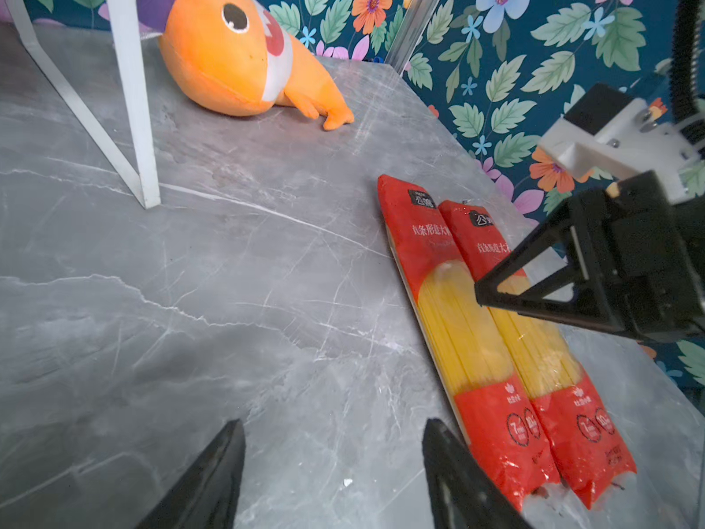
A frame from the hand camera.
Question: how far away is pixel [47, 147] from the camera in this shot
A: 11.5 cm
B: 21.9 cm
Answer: B

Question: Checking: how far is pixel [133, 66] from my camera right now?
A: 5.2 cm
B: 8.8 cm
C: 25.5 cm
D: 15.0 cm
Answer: D

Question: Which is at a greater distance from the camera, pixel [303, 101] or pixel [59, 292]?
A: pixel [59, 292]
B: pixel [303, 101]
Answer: B

